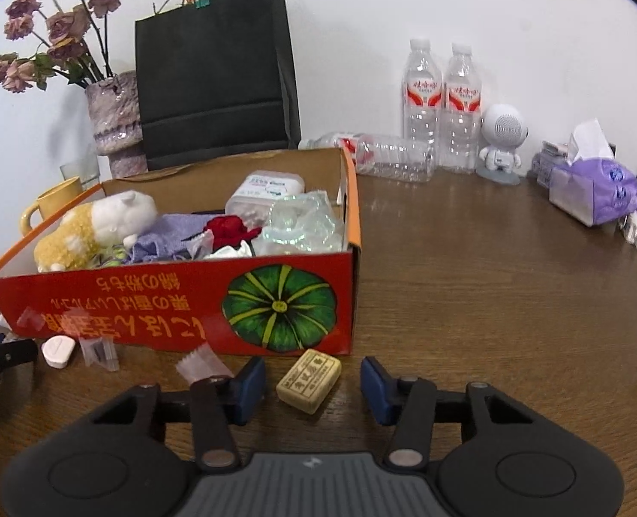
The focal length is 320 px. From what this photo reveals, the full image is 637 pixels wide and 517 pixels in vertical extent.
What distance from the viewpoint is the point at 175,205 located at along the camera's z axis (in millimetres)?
368

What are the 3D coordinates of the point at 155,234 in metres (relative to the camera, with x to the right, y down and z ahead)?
(-0.159, -0.026, 0.283)

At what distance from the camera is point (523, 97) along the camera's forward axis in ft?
1.424

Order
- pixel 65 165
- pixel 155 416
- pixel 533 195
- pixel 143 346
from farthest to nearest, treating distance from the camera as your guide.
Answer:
pixel 65 165, pixel 533 195, pixel 143 346, pixel 155 416

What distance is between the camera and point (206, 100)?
428mm

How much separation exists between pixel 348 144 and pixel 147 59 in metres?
0.365

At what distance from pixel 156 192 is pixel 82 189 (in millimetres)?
244

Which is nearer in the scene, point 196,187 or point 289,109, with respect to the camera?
point 196,187

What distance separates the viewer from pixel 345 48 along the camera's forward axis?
1.503 feet

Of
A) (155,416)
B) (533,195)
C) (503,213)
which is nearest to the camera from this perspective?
(155,416)

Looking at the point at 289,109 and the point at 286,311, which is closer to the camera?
the point at 286,311

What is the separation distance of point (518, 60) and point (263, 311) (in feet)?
1.947

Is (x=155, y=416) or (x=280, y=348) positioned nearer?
(x=155, y=416)

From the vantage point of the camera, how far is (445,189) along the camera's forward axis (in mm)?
421

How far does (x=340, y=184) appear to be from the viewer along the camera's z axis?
0.342m

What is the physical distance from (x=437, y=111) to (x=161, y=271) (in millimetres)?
468

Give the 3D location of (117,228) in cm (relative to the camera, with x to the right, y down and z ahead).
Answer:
(-18.8, -3.3, 25.6)

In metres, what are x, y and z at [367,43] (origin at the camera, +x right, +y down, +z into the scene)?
(0.082, -0.367, 0.448)

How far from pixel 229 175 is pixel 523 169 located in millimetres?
523

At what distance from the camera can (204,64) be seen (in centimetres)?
39.9

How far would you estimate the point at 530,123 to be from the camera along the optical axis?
0.456 m

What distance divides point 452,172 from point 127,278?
501 millimetres

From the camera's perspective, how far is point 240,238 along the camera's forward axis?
252mm
